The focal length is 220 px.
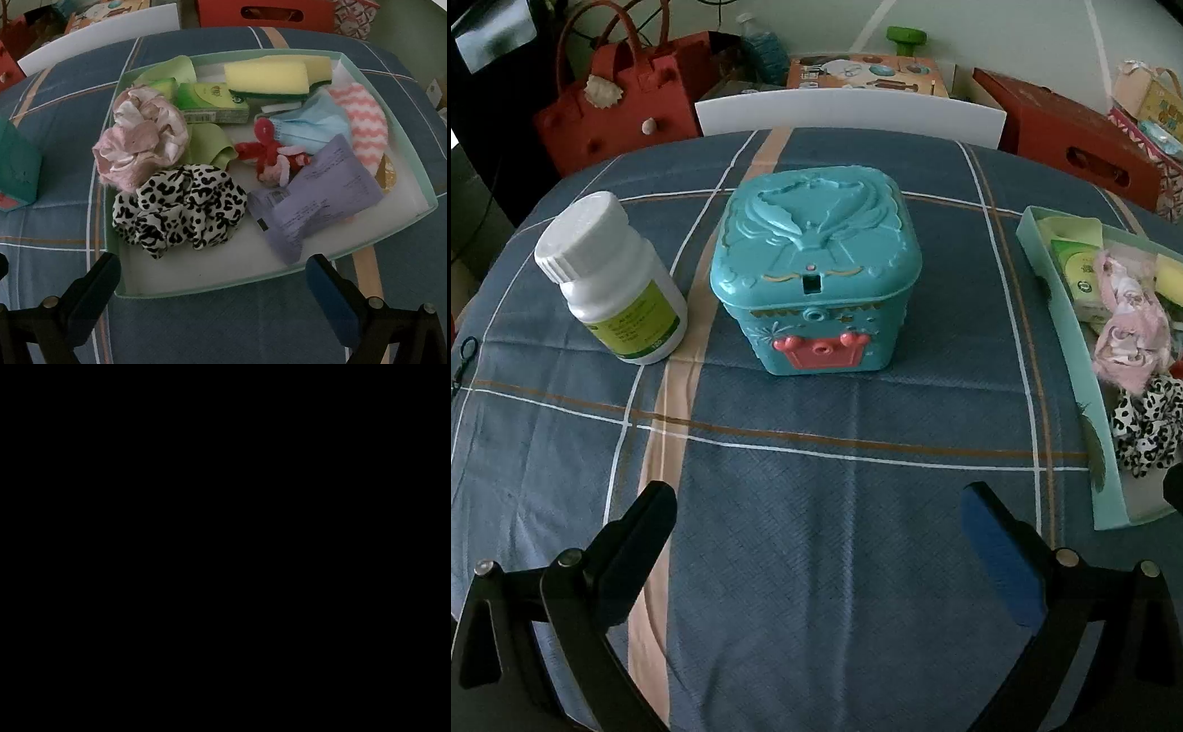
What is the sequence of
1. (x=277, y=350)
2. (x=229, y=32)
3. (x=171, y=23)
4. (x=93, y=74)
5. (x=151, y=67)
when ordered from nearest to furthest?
(x=277, y=350) → (x=151, y=67) → (x=93, y=74) → (x=229, y=32) → (x=171, y=23)

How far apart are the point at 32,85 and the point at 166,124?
390 millimetres

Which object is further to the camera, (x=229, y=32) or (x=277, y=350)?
(x=229, y=32)

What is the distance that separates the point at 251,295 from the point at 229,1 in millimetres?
513

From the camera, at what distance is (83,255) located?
0.159m

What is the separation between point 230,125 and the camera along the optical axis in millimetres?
209

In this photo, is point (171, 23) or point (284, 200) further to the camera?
point (171, 23)

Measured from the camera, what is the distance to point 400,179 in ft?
0.612

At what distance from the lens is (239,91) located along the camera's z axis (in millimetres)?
178

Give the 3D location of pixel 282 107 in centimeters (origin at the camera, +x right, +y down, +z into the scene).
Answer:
(5.4, -6.7, 19.0)

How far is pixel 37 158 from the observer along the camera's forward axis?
0.636ft

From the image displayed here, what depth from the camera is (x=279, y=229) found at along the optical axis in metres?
0.151

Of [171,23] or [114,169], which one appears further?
[171,23]

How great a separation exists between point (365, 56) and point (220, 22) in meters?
0.302

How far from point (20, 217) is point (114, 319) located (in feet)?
0.536

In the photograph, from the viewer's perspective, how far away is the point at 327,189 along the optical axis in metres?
0.143

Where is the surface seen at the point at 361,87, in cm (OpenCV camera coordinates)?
(14.9, -10.1, 19.2)

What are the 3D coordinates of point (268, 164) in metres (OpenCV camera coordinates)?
(0.034, -0.013, 0.167)

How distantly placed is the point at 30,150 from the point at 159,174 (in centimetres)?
18.2

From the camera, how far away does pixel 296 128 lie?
0.578ft

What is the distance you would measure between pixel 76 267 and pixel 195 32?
38.5 centimetres

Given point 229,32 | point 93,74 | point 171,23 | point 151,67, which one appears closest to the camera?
point 151,67

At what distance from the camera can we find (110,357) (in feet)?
0.399
